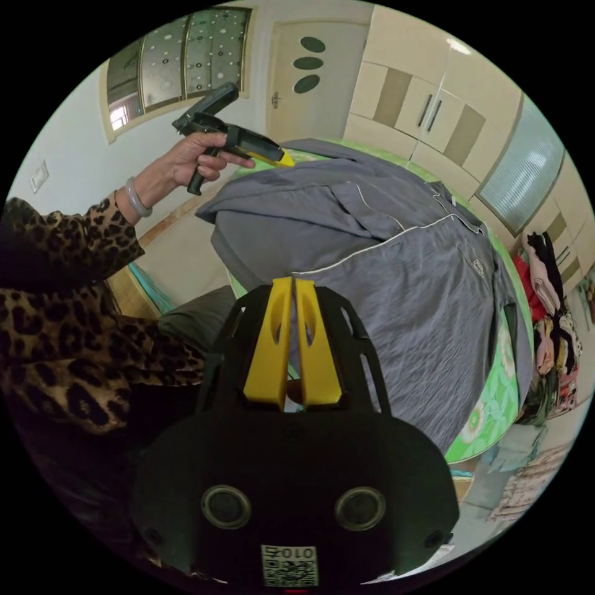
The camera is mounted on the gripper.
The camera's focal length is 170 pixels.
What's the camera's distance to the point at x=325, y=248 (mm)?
304 millimeters.
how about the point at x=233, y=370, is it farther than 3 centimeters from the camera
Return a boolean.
True
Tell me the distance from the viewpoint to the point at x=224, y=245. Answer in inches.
11.8 inches.
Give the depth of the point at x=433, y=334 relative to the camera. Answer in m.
0.251 meters.
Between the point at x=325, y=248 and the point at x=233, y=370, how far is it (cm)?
28.0 centimeters.
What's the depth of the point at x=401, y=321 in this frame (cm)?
25.6 centimeters.
